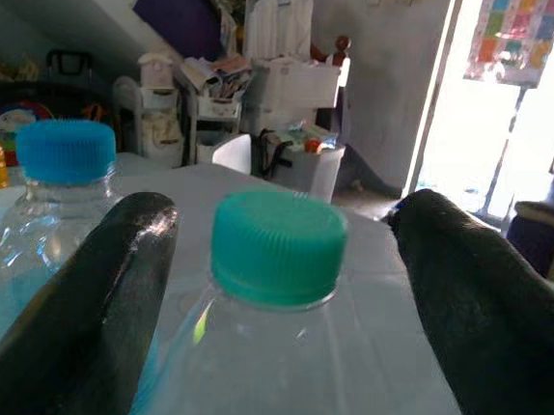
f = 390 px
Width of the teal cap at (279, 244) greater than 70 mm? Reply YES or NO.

NO

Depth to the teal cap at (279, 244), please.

7.9 cm or so.

